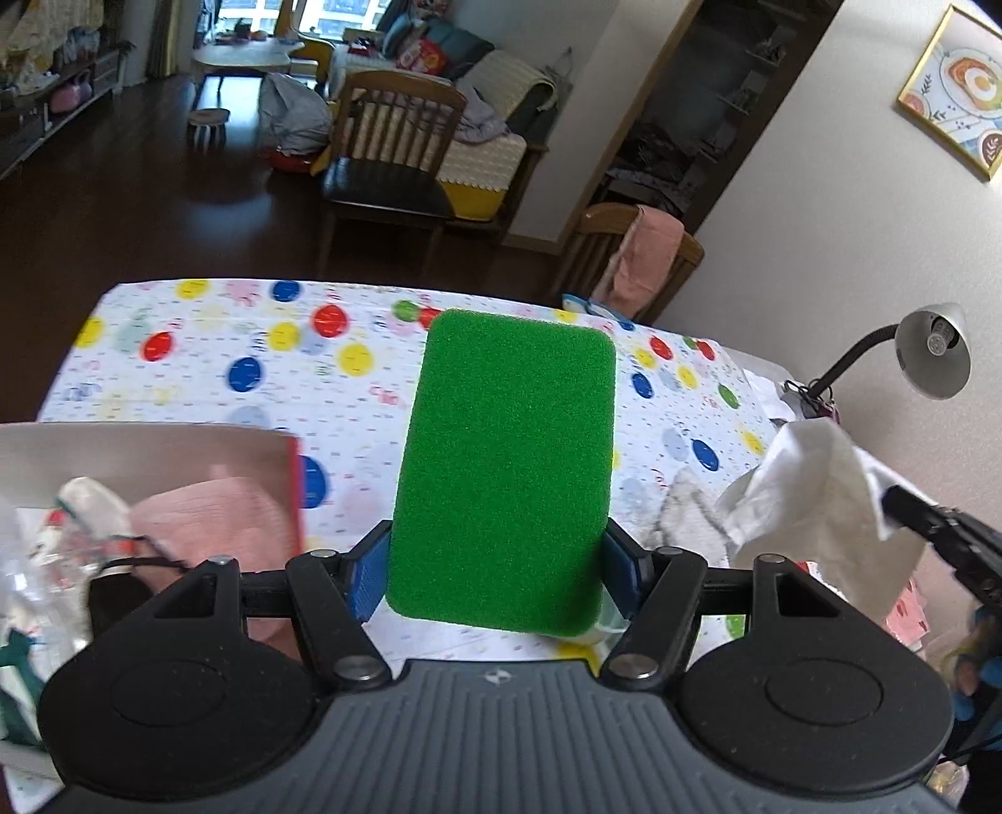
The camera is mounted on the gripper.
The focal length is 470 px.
What would you say the width of the green sponge is? Answer: 5.9cm
Camera-to-green sponge range? Answer: 12.9cm
Looking at this picture, how long is the green sponge? Answer: 9.2cm
